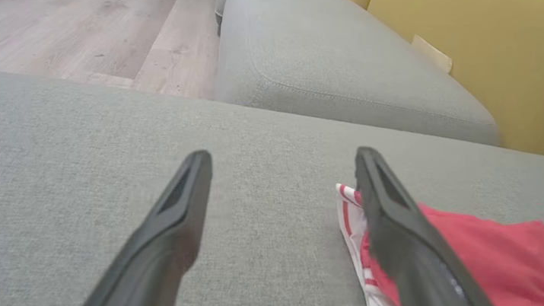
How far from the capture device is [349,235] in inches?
10.88

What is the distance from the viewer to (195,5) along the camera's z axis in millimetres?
2219

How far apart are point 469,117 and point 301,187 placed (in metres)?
0.563

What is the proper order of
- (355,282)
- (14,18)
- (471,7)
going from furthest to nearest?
1. (14,18)
2. (471,7)
3. (355,282)

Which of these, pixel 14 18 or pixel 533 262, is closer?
pixel 533 262

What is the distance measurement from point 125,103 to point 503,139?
0.779 m

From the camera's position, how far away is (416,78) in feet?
2.549

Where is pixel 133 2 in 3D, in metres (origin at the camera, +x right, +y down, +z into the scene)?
(-0.743, -0.807, 1.951)

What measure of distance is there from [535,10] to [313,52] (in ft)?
1.638

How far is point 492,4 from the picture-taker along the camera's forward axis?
88.8cm

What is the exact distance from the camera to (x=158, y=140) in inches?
13.34

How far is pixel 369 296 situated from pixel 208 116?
0.809 ft

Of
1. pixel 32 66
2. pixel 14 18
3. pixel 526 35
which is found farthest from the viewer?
pixel 14 18

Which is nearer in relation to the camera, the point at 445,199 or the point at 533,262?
the point at 533,262

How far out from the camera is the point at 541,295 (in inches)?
9.71

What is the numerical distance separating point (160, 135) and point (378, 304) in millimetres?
230

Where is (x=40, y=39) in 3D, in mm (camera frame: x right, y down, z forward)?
(-830, -406, 1310)

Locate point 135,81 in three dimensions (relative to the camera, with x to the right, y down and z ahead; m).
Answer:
(-0.451, -0.237, 1.227)

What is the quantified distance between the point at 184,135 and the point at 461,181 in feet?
0.958

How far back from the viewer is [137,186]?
0.281 metres

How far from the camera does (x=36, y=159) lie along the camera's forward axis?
28.3 cm

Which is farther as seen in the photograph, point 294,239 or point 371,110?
point 371,110

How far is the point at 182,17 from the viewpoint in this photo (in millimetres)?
1939
